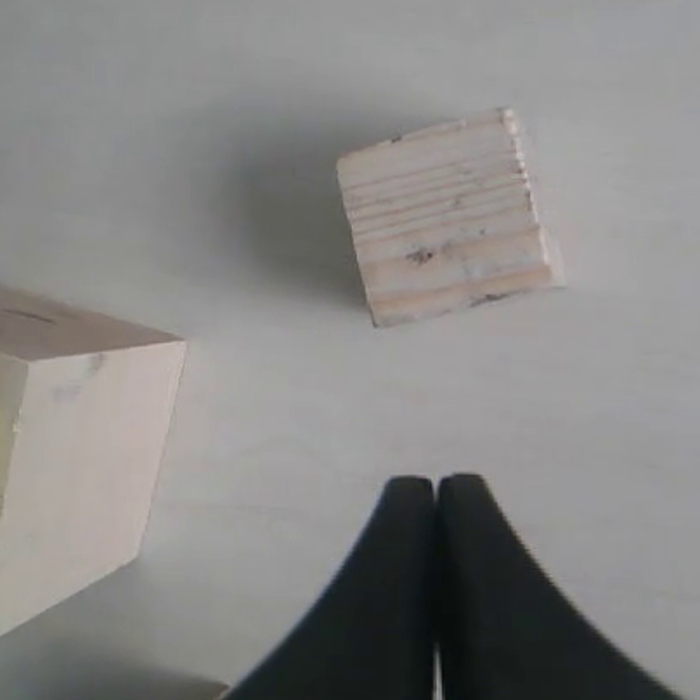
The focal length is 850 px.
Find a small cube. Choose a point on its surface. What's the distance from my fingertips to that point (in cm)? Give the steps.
Where the fingertips would meet: at (436, 542), depth ≈ 12.0 cm
Small cube: at (449, 236), depth ≈ 22.2 cm
Forward = object depth - fingertip depth = 22.2 - 12.0 = 10.2 cm
Right of the fingertips ≈ 0.5 cm
Down from the fingertips ≈ -5.1 cm
Straight-line distance = √(forward² + right² + down²) = √(10.2² + 0.5² + (-5.1)²) = 11.4 cm
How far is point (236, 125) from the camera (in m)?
0.287
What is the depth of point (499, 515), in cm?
10.4
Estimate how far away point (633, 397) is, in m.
0.259
